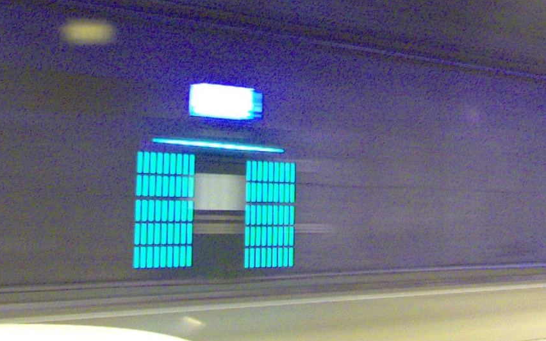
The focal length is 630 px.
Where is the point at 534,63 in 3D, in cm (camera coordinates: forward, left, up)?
(1362, -585, 231)

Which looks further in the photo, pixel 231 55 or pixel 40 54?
pixel 231 55

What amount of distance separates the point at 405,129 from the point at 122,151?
536 cm

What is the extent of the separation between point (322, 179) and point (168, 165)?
9.05ft

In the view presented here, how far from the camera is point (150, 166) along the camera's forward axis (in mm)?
10349

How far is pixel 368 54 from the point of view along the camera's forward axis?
1210 centimetres

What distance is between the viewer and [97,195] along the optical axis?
33.0 ft

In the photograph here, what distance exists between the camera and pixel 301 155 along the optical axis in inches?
449

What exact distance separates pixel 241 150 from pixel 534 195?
690 centimetres

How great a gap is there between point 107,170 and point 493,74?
8.15 meters

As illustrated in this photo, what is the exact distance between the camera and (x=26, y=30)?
9.81 metres

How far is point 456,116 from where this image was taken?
1286 cm

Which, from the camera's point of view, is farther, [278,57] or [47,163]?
[278,57]

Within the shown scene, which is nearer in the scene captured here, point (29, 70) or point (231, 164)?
point (29, 70)

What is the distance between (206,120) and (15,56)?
2886 millimetres

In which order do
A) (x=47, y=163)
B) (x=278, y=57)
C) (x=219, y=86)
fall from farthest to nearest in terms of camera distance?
(x=278, y=57), (x=219, y=86), (x=47, y=163)

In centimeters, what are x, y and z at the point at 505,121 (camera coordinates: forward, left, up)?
(1334, -509, 104)

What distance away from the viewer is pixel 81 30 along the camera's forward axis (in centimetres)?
1012

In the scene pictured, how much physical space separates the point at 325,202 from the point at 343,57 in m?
2.65

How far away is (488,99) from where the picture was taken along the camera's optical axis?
519 inches

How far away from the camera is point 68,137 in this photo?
389 inches

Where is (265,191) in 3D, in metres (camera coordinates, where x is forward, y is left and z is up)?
(11.12, 0.11, -0.36)

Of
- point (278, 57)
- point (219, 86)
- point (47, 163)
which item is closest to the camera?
point (47, 163)
